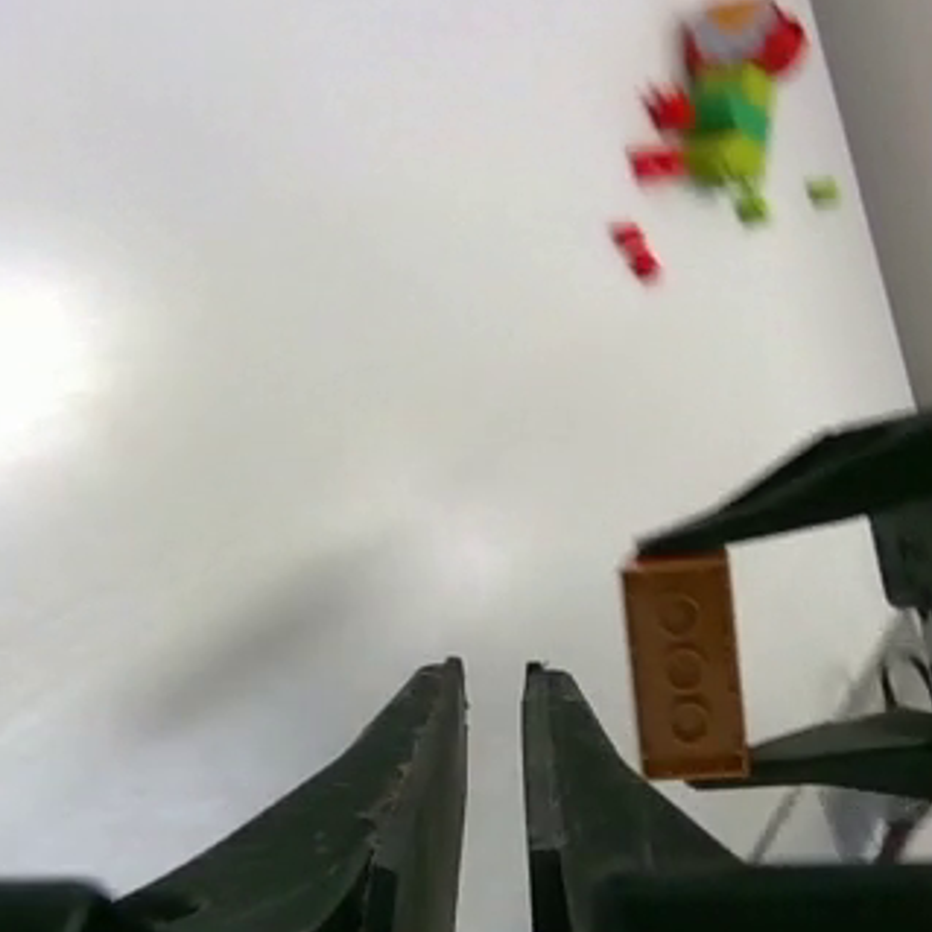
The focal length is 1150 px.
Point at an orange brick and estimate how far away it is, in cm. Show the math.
Location: (679, 600)
Endpoints: (674, 558), (695, 780)
Apparent size = sqrt((695 - 674)**2 + (780 - 558)**2) = 223 px
Actual size ~ 6.5 cm
Depth = focal length * actual size / apparent size = 1150 * 6.5 / 223 = 33.5 cm
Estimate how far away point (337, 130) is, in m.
0.442
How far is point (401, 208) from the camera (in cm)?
46.7
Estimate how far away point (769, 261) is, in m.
0.720
